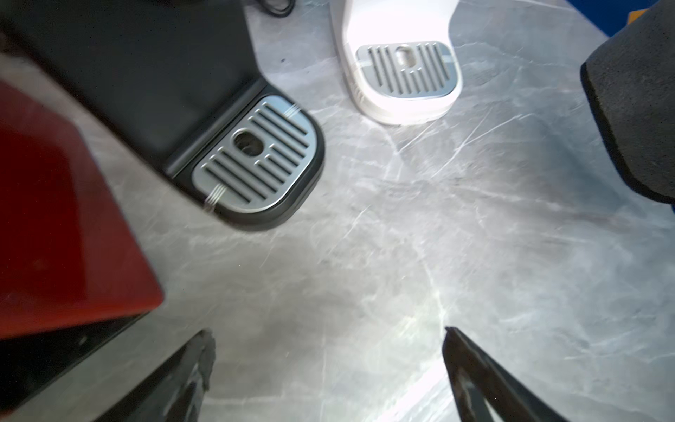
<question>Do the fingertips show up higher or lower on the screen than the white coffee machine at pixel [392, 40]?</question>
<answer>lower</answer>
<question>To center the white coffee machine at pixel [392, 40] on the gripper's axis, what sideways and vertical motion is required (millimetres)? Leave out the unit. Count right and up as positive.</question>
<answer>(66, 123)</answer>
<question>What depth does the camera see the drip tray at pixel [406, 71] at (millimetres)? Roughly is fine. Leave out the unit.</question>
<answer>238</answer>
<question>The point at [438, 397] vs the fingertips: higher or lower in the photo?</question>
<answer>lower</answer>
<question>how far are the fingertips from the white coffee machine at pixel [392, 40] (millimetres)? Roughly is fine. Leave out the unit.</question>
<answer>273</answer>
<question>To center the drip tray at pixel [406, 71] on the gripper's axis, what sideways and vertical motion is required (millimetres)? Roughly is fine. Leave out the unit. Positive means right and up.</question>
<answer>(77, 95)</answer>
